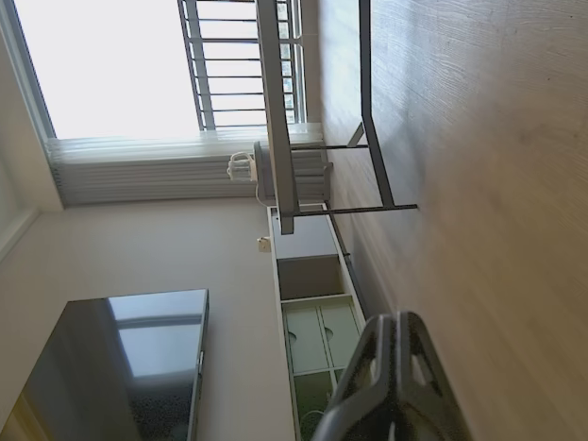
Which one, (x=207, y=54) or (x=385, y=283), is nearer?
(x=385, y=283)

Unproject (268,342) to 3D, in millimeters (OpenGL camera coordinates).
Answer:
(-117, -594, -2308)

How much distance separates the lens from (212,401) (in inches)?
78.66

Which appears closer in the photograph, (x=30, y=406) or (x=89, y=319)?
(x=30, y=406)

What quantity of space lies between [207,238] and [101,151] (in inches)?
41.03

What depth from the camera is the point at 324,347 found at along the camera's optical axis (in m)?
1.801

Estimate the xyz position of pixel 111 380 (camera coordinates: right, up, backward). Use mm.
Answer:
(-718, -646, -2012)

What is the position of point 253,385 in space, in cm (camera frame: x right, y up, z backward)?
(-17.1, -72.1, -206.7)

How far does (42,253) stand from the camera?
3141mm

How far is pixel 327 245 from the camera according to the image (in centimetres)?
242.8

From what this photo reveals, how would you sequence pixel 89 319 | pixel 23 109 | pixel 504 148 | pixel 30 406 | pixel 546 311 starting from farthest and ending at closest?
pixel 23 109, pixel 89 319, pixel 30 406, pixel 504 148, pixel 546 311

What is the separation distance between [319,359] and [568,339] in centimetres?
113.4

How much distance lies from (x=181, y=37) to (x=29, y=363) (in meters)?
2.297

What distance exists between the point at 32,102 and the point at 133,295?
1747mm

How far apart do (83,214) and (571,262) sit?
3.455m

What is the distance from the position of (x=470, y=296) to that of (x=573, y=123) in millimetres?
580

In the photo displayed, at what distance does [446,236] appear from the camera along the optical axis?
1.283 metres

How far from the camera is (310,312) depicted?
199.5 cm

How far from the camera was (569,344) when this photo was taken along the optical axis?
719mm

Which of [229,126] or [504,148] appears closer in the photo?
[504,148]

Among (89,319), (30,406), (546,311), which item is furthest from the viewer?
(89,319)

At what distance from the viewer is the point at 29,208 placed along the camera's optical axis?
3.600 m

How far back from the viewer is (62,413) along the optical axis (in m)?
1.869
